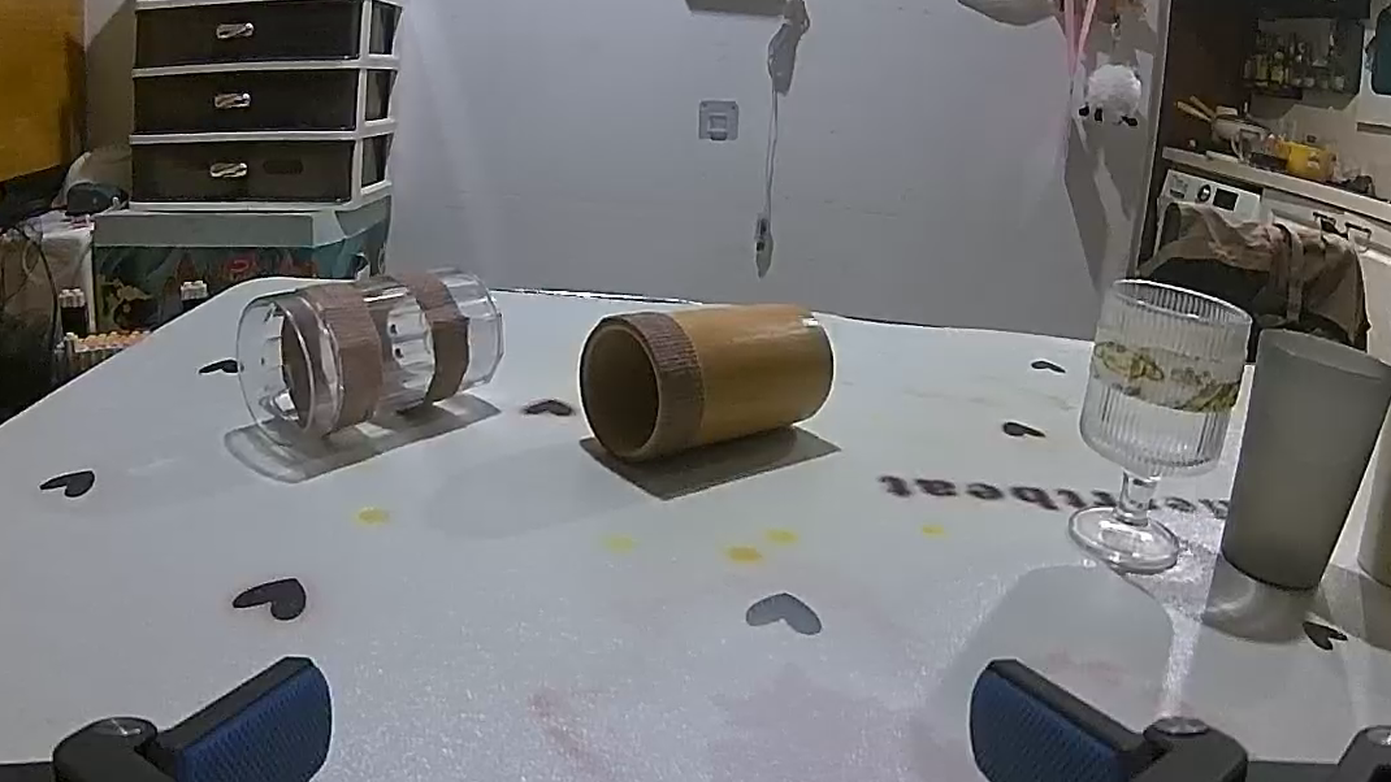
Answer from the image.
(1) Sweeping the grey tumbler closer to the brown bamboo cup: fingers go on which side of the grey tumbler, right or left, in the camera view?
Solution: Right.
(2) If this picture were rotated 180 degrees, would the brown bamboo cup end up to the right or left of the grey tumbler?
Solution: Right.
